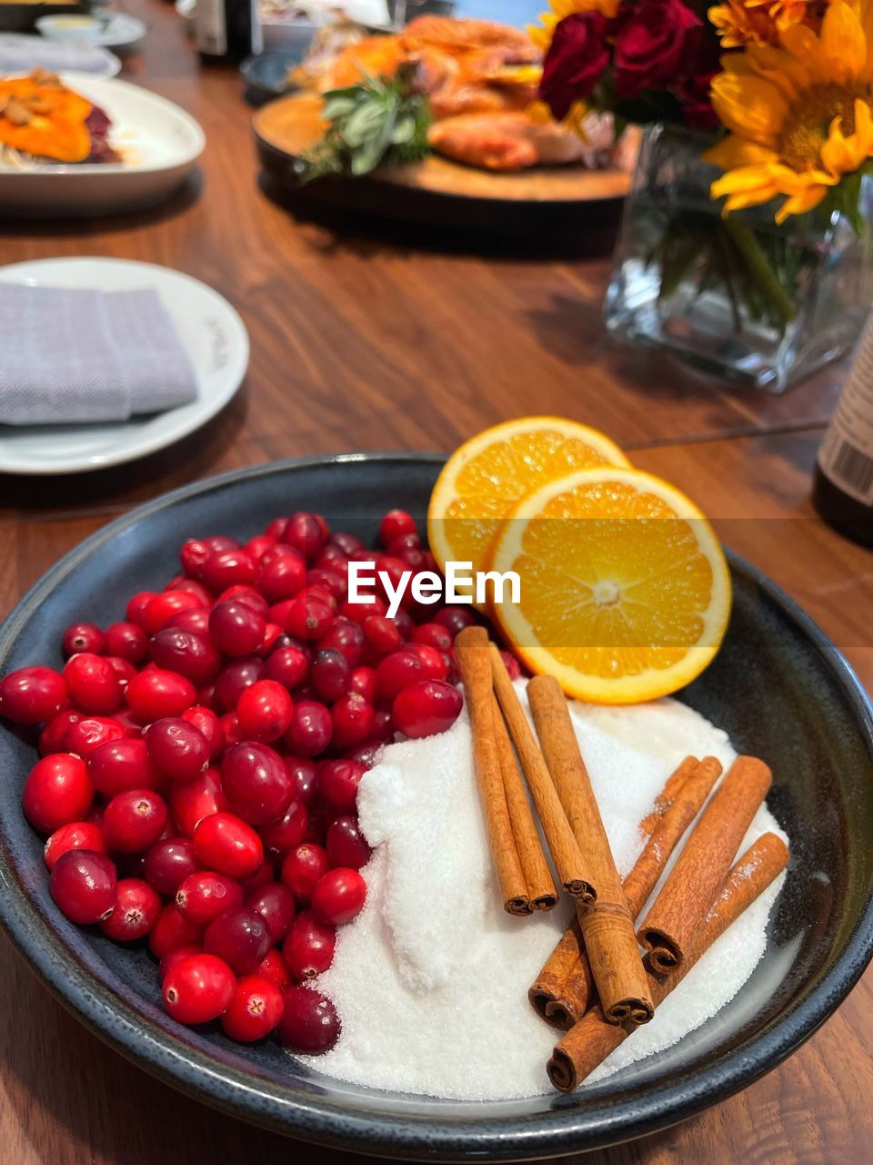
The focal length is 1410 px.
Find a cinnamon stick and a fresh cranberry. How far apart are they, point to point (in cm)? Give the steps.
Cinnamon stick: pixel (599, 860), depth ≈ 34.8 cm
Fresh cranberry: pixel (57, 793), depth ≈ 35.0 cm
Difference in the image plane ≈ 13.6 cm
Depth difference = 35.0 - 34.8 = 0.2 cm
Distance = sqrt(difference in the image plane^2 + depth difference^2) = sqrt(13.6^2 + 0.2^2) = 13.6 cm
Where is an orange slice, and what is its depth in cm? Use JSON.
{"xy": [612, 586], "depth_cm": 43.8}
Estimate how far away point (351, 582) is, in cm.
43.4
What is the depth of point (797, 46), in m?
0.479
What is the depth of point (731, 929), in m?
0.360
